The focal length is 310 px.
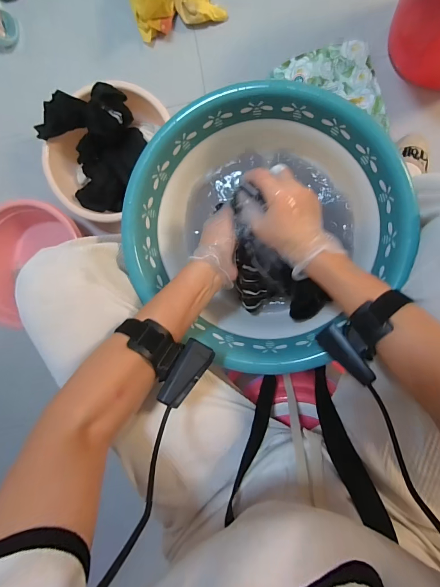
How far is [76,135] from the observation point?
771 mm

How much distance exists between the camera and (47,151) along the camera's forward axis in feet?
2.405

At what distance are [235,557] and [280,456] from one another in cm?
19.6

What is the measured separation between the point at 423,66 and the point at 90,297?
2.777ft

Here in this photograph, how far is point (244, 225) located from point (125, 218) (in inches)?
6.60

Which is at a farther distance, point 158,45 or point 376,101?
point 158,45

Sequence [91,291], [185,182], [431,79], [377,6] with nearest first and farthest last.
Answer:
[91,291]
[185,182]
[431,79]
[377,6]

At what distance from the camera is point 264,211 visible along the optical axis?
36.0 centimetres

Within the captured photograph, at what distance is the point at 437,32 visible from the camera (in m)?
0.533

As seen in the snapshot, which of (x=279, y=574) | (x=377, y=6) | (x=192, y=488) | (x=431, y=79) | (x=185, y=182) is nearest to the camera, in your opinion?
(x=279, y=574)

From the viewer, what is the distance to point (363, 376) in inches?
13.30

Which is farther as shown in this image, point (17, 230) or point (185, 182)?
point (17, 230)

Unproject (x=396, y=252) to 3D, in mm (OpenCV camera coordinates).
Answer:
(226, -58, 374)

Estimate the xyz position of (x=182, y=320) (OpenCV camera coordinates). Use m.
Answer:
(-0.041, 0.023, 0.372)

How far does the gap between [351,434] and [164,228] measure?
380 millimetres

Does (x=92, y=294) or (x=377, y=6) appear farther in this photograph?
(x=377, y=6)

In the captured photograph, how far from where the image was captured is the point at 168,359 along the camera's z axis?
357mm

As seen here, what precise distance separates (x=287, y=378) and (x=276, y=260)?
26.6 cm

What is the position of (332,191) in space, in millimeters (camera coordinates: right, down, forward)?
(187, -174, 475)

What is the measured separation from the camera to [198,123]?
0.401 m

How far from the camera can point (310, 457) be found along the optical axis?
403 mm

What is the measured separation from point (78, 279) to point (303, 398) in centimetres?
39.8

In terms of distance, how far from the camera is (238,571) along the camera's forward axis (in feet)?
0.747
